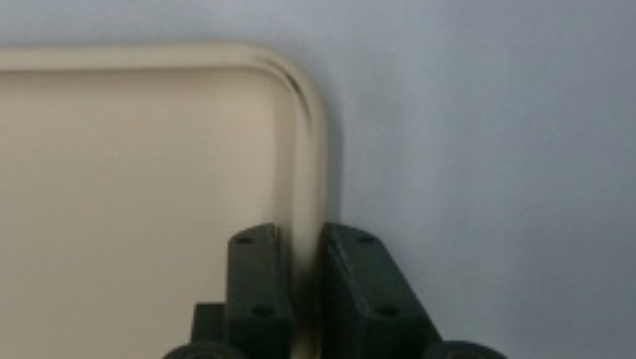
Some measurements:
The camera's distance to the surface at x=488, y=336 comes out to 10.9 cm.
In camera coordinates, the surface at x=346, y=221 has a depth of 10.6 cm.
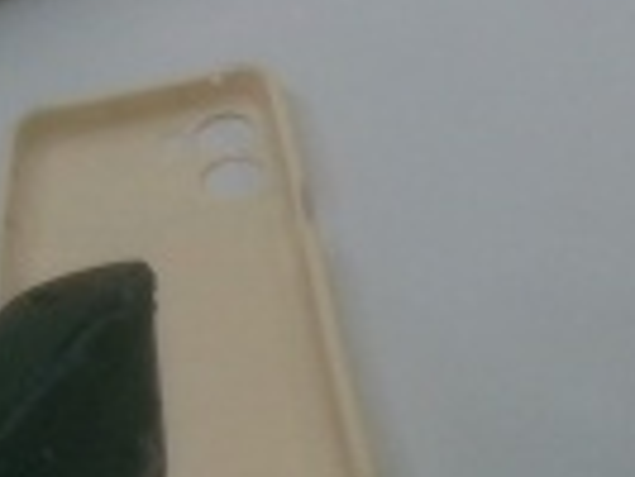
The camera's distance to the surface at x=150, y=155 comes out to 31.1 cm.
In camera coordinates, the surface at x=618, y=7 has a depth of 33.1 cm.
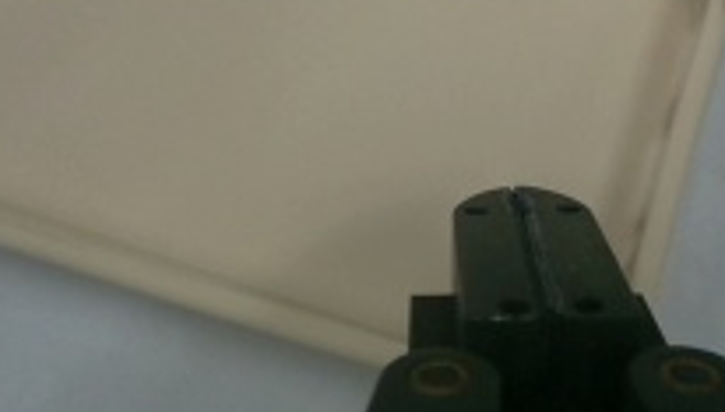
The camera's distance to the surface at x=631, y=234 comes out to 11.8 cm.
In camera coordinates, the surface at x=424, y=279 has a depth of 11.5 cm.
